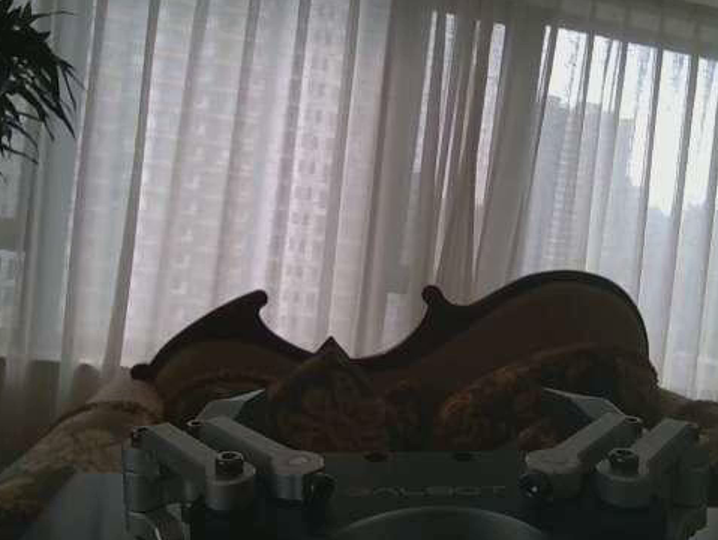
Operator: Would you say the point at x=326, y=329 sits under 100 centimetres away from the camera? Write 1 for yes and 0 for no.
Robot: 0
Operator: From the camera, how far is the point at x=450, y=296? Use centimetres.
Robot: It's roughly 248 centimetres from the lens.
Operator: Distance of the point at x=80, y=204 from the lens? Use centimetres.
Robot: 227 centimetres or so.
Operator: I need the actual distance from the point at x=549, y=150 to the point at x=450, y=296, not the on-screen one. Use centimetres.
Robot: Around 79 centimetres.
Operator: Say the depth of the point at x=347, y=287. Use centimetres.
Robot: It's 244 centimetres away.
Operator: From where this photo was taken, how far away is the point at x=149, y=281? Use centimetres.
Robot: Looks like 232 centimetres.
